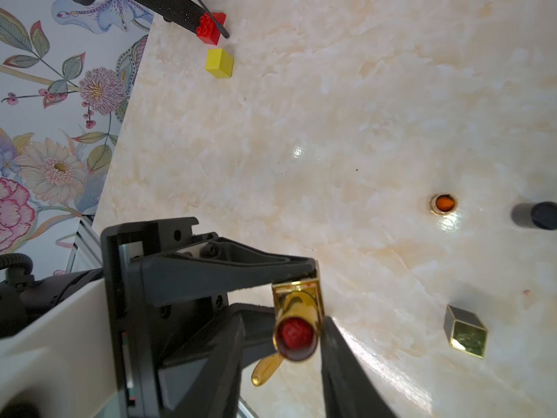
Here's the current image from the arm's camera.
1. Is the point at (428,253) out past 300 mm from the camera?
No
2. Are the camera and the gold square cap near (465,331) less than 130 mm apart?
No
3. Tell me the distance from the camera to the point at (89,304). (Unit: mm) Just the number.
106
4. Quick sanity check: the point at (453,374) more than 110 mm out from the camera?
Yes
5. Distance of the point at (190,16) from the lens (mm)? Just the number.
359
6. depth of the point at (278,285)
(Unit: mm) Just the number.
111
7. Estimate the camera's range to the point at (455,262). (Unit: mm) Just the number.
228
8. Could you estimate how far the point at (30,112) is from the camera (mm)? Just the number.
438
